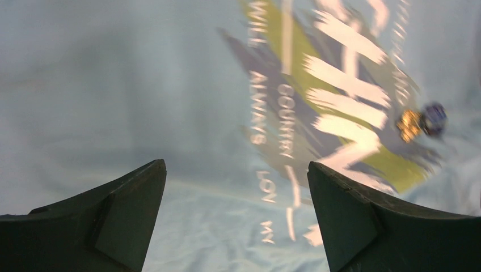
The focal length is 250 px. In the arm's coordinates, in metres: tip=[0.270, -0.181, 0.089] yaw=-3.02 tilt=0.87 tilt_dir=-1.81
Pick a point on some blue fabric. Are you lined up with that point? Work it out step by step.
Blue fabric: pixel (124, 73)
Where the gripper would land if lowered straight down: (204, 152)
Gap right in the image ≈ -0.062 m
Gap up in the image ≈ 0.063 m
Image right, in the arm's axes = (cos(yaw), sin(yaw)) = (cos(-3.02), sin(-3.02)) = (-0.993, -0.121)
Image up, in the arm's axes = (-sin(yaw), cos(yaw)) = (0.121, -0.993)
Move = gap right * image right + gap up * image up = -0.062 * (-0.993, -0.121) + 0.063 * (0.121, -0.993) = (0.069, -0.055) m
Goal = tip + move = (0.270, -0.181) + (0.069, -0.055) = (0.339, -0.236) m
Distance to move = sqrt(0.069^2 + (-0.055)^2) = 0.088 m
Lined up (within 0.02 m)? 0.088 >= 0.02, so no
